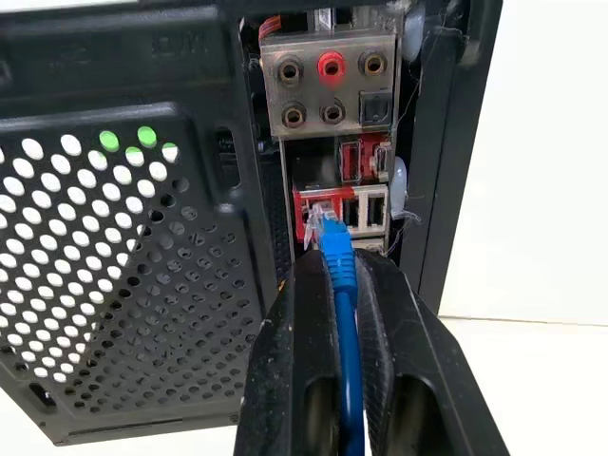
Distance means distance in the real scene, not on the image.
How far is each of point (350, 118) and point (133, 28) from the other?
0.062 metres

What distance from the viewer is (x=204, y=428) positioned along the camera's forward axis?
0.648 feet

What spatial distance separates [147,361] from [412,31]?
0.158 metres

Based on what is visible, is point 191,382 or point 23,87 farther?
point 191,382

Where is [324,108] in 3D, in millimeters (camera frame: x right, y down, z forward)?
(7, -35, 109)

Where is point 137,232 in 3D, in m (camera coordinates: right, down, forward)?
(-0.054, 0.001, 0.124)

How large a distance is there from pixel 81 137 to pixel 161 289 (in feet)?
0.197

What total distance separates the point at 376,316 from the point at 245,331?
9.8 centimetres

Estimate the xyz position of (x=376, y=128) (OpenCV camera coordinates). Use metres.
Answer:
(0.024, -0.030, 0.114)

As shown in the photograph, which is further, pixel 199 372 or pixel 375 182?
pixel 199 372

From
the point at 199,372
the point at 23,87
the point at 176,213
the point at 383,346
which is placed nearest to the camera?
the point at 383,346

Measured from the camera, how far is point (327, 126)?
0.113 metres

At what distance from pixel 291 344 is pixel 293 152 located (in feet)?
0.254

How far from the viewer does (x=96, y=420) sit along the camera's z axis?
0.183 metres

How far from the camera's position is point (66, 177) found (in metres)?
0.111

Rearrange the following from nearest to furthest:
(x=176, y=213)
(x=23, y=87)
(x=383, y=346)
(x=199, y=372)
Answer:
1. (x=383, y=346)
2. (x=23, y=87)
3. (x=176, y=213)
4. (x=199, y=372)

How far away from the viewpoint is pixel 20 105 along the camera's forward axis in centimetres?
10.0

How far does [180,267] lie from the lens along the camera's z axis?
134mm

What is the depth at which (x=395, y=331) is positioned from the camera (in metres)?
0.063

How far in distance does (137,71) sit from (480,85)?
95mm

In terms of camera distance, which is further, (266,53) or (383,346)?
(266,53)

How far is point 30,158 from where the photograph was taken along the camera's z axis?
4.21 inches

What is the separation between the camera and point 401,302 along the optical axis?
0.069 m
